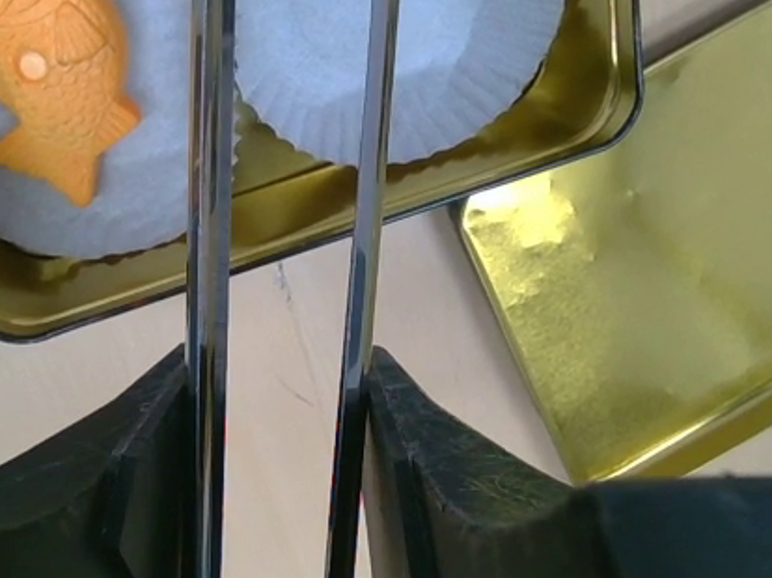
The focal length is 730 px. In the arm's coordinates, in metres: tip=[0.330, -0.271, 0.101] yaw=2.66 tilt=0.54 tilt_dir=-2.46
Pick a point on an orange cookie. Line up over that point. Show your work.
Orange cookie: at (51, 60)
Where the gripper would land: (228, 225)
Error right in the picture ≈ -0.043 m
Error up in the picture ≈ 0.053 m
Picture right, in the arm's axes = (cos(yaw), sin(yaw)) = (cos(2.66), sin(2.66)) = (-0.886, 0.463)
Picture up, in the arm's axes = (-sin(yaw), cos(yaw)) = (-0.463, -0.886)
Move = error right × picture right + error up × picture up = -0.043 × (-0.886, 0.463) + 0.053 × (-0.463, -0.886) = (0.014, -0.067) m
Goal = tip + move = (0.330, -0.271) + (0.014, -0.067) = (0.344, -0.338) m
Distance to move = √(0.014² + (-0.067)²) = 0.068 m
Lined up to begin with (within 0.02 m)? 0.068 ≥ 0.02, so no
